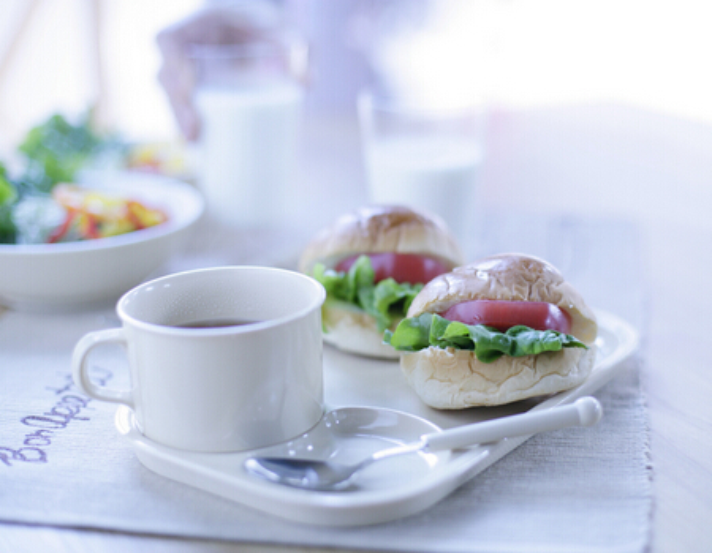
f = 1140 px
Operator: how far is it the sandwich bottom bun at (492, 378) to the white ceramic mug at (219, 359)
Reply in plain English.
Robot: Measured point to point, the sandwich bottom bun at (492, 378) and the white ceramic mug at (219, 359) are 123 millimetres apart.
Operator: Which is at a greater distance from the camera, the bread roll sandwich at (496, 334) or the glass of milk at (247, 131)? Reply in plain English.
Robot: Between the glass of milk at (247, 131) and the bread roll sandwich at (496, 334), the one that lies farther from the camera is the glass of milk.
Operator: In this picture, how far from the camera is the sandwich bottom bun at (492, 378)? Reply in plain English.
Robot: The sandwich bottom bun at (492, 378) has a depth from the camera of 502 millimetres.
Operator: Range to the white ceramic mug? Reply in plain English.
Robot: The distance between the lens and the white ceramic mug is 459 millimetres.
Operator: Next, the distance between the white rectangular tray at (386, 477) and the glass of milk at (247, 131). Reply in plain English.
Robot: Going straight from the white rectangular tray at (386, 477) to the glass of milk at (247, 131) covers 434 millimetres.
Operator: How far is point (265, 103) from me, looking through this camera? Reply in plain English.
Robot: The estimated depth of point (265, 103) from the camera is 839 millimetres.
